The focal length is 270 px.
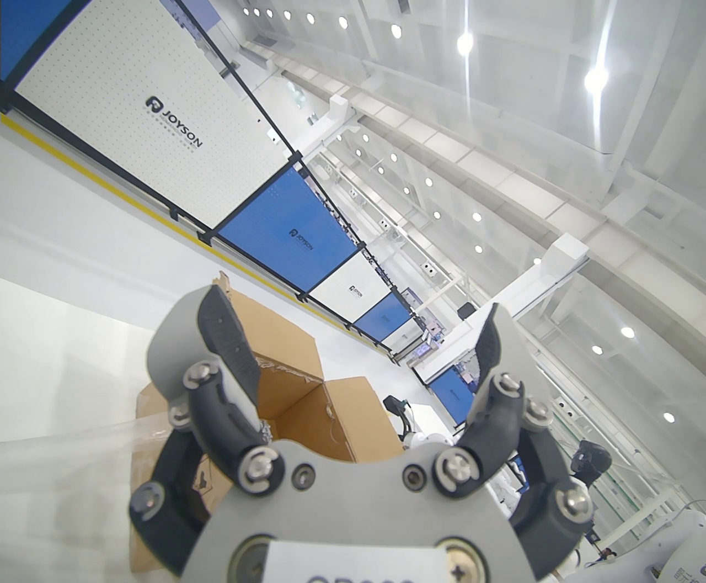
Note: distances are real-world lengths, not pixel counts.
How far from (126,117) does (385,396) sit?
4219 millimetres

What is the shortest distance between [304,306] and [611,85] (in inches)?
343.74

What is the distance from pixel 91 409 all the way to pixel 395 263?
9517 mm

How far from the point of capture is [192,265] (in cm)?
199.6

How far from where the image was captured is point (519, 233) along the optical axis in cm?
830.1

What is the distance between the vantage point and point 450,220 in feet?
32.749

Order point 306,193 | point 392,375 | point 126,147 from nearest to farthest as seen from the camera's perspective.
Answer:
point 126,147
point 306,193
point 392,375

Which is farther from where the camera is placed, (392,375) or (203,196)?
(392,375)

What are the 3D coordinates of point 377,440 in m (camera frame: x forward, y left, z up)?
(0.576, -0.040, -0.328)

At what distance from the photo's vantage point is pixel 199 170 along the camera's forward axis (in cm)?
204.1

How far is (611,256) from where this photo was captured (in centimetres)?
663.7

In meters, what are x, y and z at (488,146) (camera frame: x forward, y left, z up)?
(8.291, -4.137, 4.686)

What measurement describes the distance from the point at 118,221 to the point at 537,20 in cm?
896.3

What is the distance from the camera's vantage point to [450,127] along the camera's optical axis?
8685mm

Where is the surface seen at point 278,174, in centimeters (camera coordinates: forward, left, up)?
(239.5, 74.6, 108.7)

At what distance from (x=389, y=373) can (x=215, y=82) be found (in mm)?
5171

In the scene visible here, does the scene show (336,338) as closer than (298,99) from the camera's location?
Yes

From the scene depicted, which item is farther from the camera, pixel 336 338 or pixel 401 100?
pixel 401 100

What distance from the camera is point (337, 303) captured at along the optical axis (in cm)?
432.1

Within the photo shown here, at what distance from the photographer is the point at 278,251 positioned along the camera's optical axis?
300.4cm

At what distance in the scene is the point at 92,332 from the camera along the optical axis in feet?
1.300

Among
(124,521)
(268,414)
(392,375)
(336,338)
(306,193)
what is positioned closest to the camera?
(124,521)

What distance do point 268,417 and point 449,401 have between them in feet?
26.794
